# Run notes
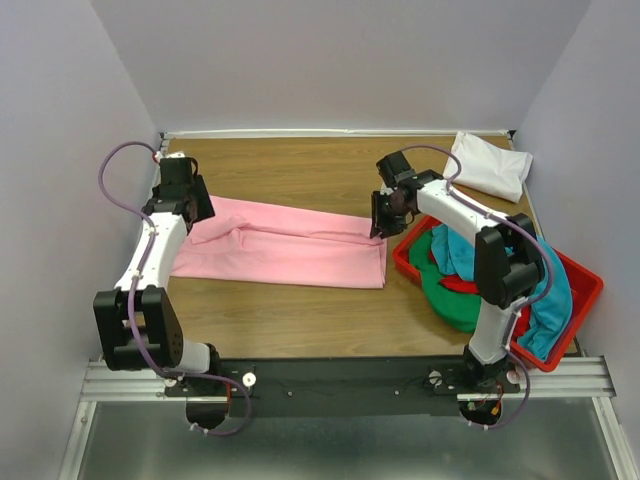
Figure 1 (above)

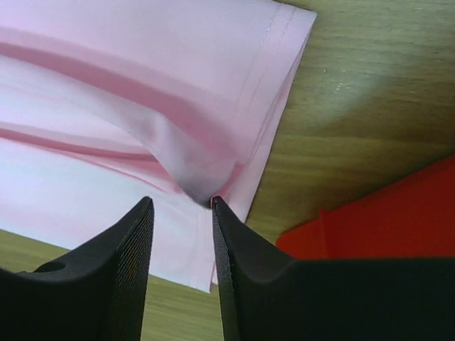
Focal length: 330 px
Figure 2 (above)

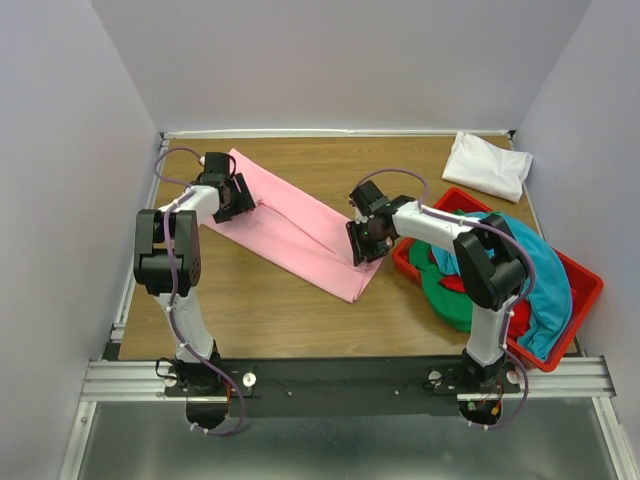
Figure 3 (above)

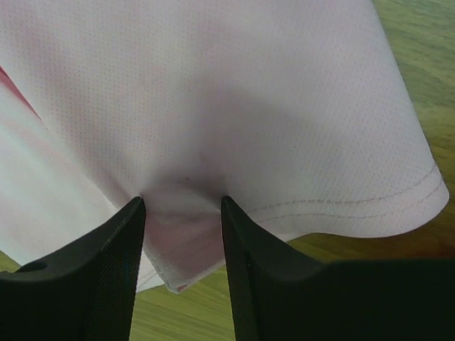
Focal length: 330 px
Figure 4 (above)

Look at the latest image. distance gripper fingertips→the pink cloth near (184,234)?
around 26 millimeters

